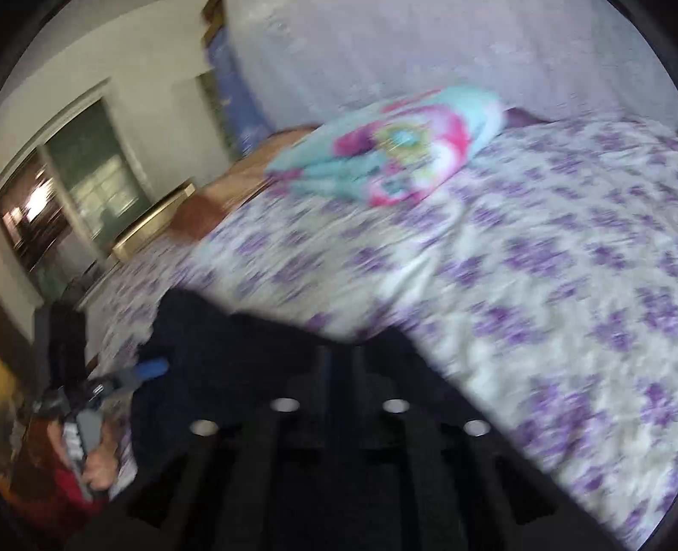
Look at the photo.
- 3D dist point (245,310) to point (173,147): 151 centimetres.
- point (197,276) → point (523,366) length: 46 centimetres.
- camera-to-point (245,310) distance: 30 centimetres.
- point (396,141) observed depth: 31 centimetres.
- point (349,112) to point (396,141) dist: 58 centimetres.
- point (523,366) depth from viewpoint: 14 centimetres.
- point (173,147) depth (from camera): 121 centimetres.
